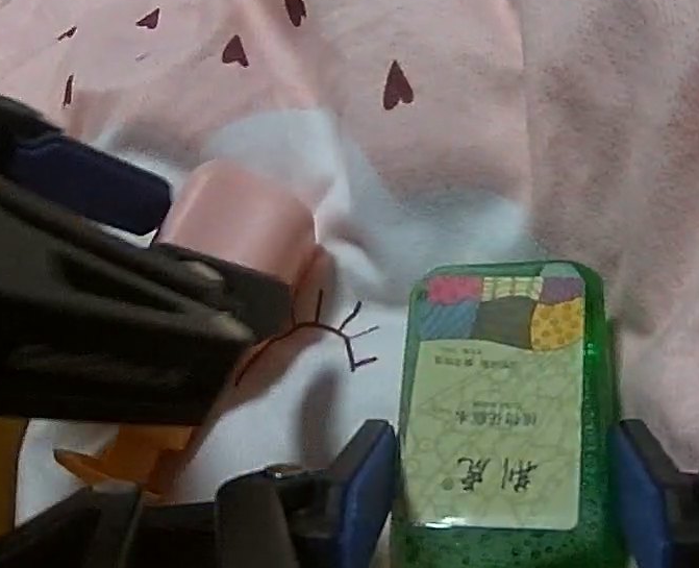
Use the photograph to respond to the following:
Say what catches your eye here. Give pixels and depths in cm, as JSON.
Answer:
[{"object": "pink bottle", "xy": [244, 219], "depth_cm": 22.2}, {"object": "green bottle", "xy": [504, 438], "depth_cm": 13.2}]

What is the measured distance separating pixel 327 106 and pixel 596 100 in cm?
10.5

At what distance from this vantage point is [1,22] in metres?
0.488

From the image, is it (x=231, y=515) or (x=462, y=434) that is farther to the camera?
(x=462, y=434)

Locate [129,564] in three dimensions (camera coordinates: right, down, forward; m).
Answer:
(-0.025, 0.030, 0.080)

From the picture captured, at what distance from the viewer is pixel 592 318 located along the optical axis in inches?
5.69

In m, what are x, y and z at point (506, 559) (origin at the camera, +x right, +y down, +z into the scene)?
(0.024, 0.045, 0.122)

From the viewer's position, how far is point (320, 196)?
0.238 m

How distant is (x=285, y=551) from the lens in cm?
8.2

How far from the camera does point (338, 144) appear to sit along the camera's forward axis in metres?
0.239

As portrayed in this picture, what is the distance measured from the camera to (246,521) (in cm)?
9.0

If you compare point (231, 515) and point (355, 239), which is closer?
point (231, 515)

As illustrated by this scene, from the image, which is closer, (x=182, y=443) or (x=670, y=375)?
(x=670, y=375)

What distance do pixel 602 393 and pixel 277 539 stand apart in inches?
2.85

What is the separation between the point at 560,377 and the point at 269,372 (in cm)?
11.0

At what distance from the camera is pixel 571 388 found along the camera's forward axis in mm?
132

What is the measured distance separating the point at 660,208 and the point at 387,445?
7.3 centimetres

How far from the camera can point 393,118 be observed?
0.723ft
